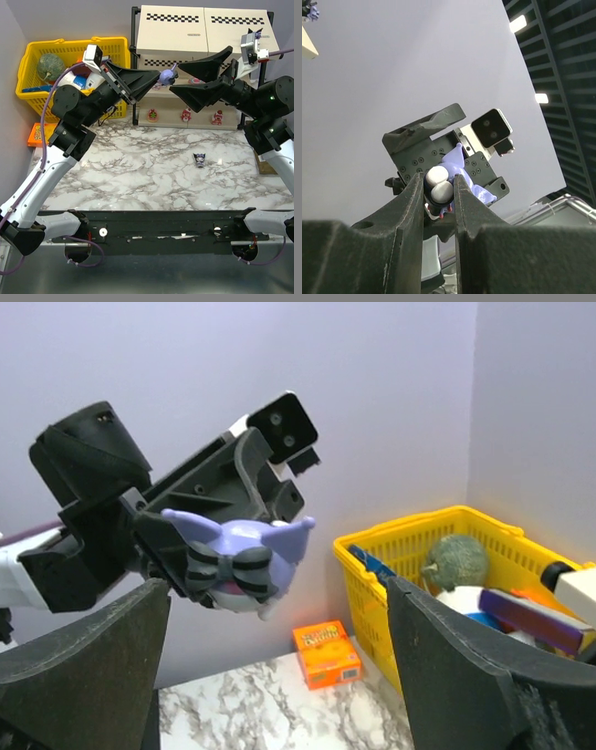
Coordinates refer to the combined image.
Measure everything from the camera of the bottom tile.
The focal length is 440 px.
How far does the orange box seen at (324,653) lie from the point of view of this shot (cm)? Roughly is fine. 85 centimeters.
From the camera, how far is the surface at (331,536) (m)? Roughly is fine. 0.87 meters.
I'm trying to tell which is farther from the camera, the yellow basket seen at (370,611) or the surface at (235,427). The yellow basket seen at (370,611).
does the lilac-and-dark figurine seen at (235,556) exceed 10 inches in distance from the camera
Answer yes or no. No.
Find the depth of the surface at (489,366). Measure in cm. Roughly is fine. 79 centimeters.
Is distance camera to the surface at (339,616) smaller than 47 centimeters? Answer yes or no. No.
